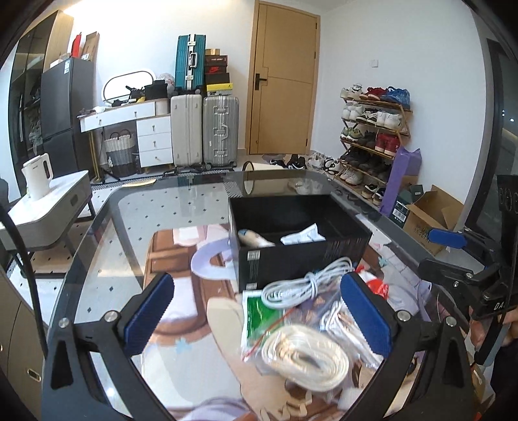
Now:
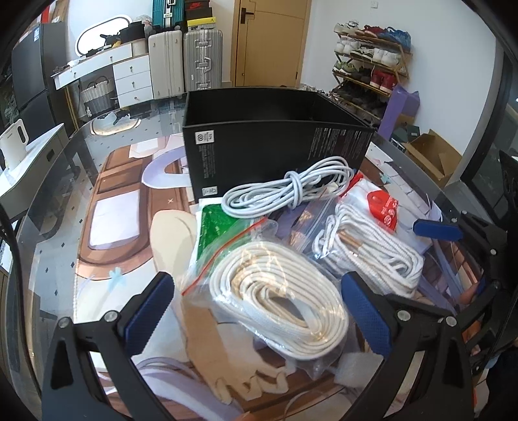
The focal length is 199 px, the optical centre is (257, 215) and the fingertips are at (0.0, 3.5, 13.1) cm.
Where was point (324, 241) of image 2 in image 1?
[327, 319]
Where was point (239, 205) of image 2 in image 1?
[274, 300]
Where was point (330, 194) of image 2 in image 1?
[337, 285]
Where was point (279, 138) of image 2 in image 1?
[303, 252]
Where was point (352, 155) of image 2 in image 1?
[355, 254]
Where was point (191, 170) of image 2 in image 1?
[240, 274]
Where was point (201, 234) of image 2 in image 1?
[247, 318]
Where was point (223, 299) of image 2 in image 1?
[270, 361]
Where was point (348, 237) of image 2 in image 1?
[345, 317]
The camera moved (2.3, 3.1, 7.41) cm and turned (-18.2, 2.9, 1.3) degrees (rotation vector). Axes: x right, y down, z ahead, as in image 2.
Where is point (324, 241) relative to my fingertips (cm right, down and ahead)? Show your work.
In image 1: (327, 319)
Lens distortion: too large to triangulate
Depth by eye ≈ 13.2 cm
Right of the camera ≈ 4.6 cm
Down from the camera ≈ 1.8 cm
From the fingertips = (right, down, depth) - fingertips = (4.6, 1.8, 13.2) - (0.0, 3.5, 13.1) = (4.6, -1.7, 0.1) cm
Between the fingers? maybe
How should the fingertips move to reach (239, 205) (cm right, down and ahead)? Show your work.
In image 1: (274, 300)
Lens distortion: too large to triangulate
Depth by eye ≈ 14.7 cm
Right of the camera = (x - centre x) · depth / focal length = (239 - 257) · 14.7 / 199 = -1.3 cm
Down from the camera = (y - centre y) · depth / focal length = (205 - 215) · 14.7 / 199 = -0.7 cm
From the fingertips = (right, down, depth) - fingertips = (-1.3, -0.7, 14.7) - (0.0, 3.5, 13.1) = (-1.3, -4.2, 1.6) cm
Between the fingers? no
